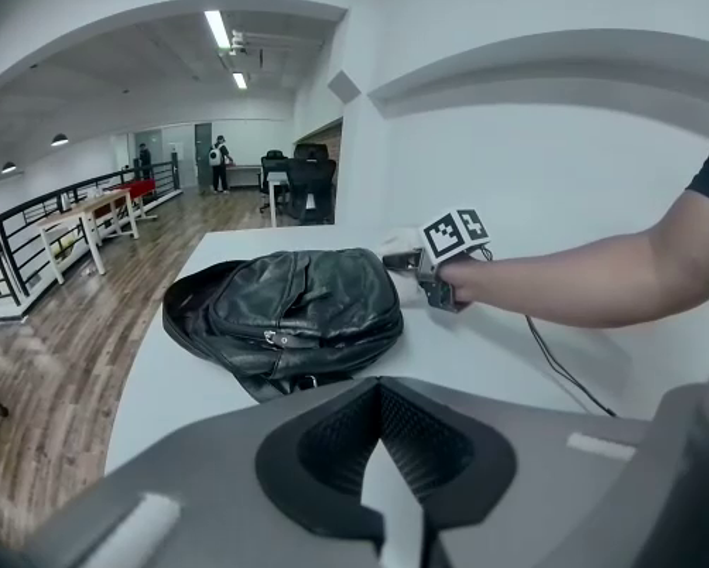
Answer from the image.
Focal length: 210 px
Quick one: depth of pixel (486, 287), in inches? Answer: 10.6 inches
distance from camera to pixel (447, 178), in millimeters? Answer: 852 millimeters
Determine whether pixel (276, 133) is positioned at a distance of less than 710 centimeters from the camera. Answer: yes
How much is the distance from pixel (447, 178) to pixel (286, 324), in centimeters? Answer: 94.2 centimeters
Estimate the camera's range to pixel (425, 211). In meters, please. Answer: 1.032 meters
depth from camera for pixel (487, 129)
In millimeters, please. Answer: 598 millimeters
